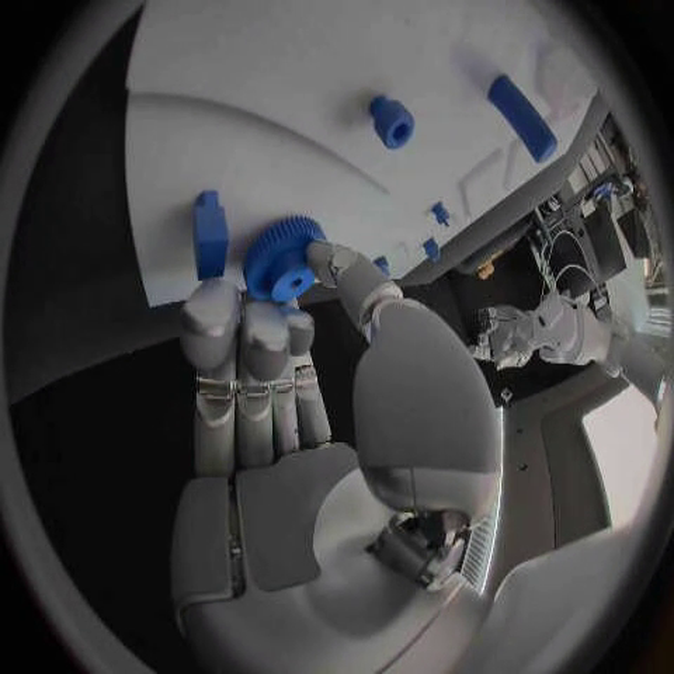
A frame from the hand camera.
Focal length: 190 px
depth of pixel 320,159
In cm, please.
7.7

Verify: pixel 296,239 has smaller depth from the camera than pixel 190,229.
No.

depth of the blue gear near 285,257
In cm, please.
10.6

